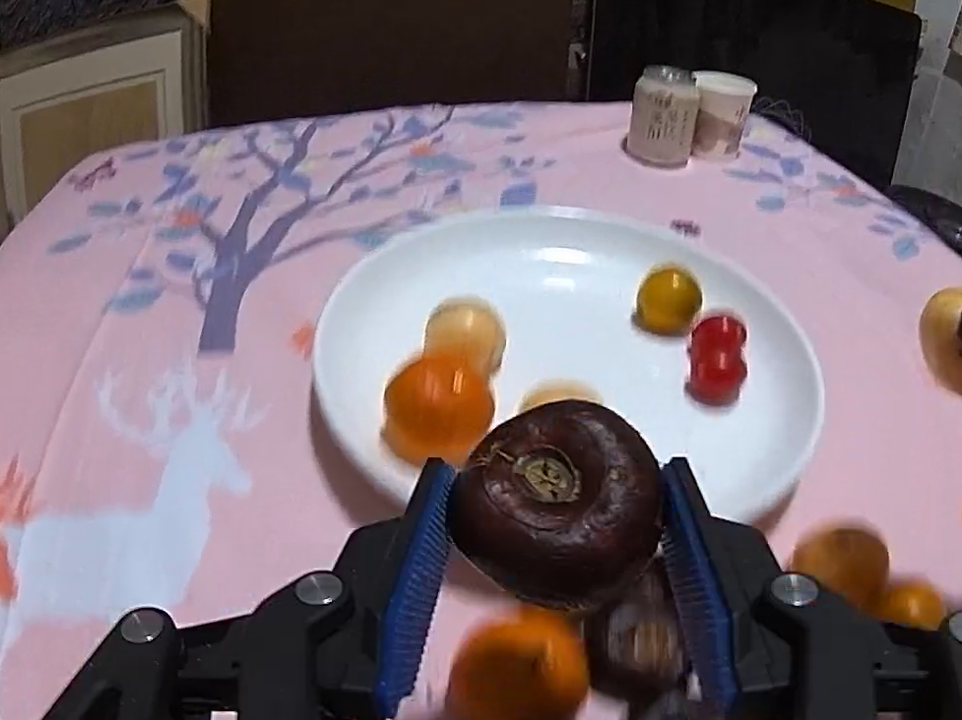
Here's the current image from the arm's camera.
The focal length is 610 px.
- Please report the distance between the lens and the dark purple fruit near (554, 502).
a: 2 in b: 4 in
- b
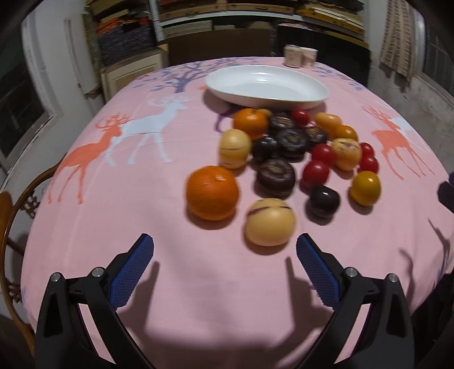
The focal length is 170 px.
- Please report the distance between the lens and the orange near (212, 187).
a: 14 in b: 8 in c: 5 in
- c
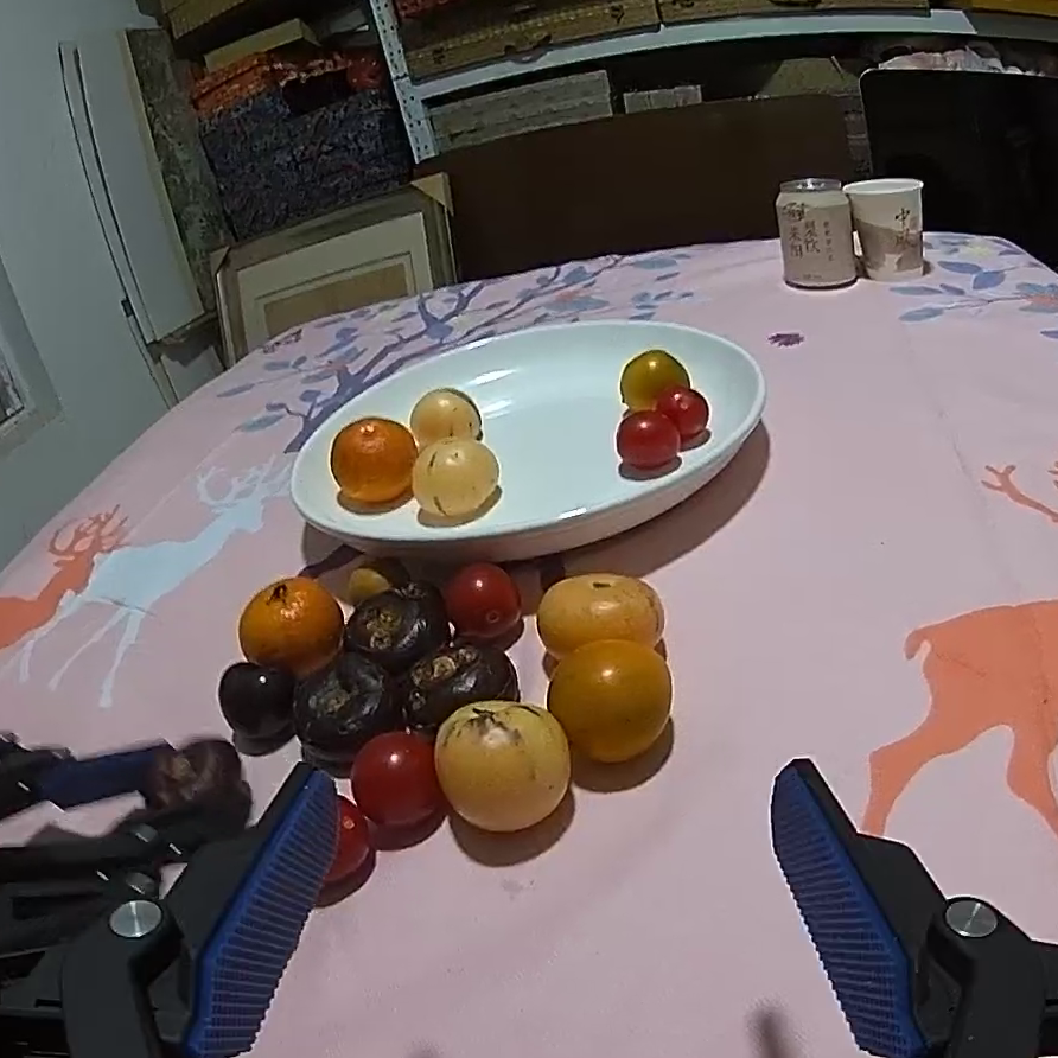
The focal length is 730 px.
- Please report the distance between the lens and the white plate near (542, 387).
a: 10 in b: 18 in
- b
